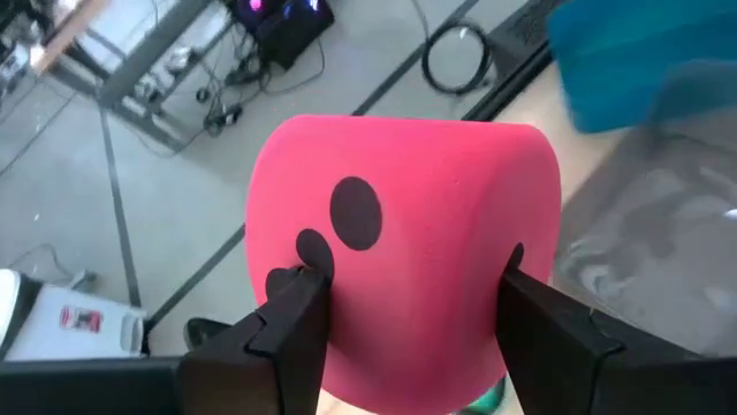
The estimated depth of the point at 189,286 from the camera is 1.84 m.
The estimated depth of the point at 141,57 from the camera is 2.04 m.
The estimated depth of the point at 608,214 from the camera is 0.33 m.
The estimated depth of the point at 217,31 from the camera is 2.25 m.
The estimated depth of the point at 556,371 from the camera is 0.07 m.
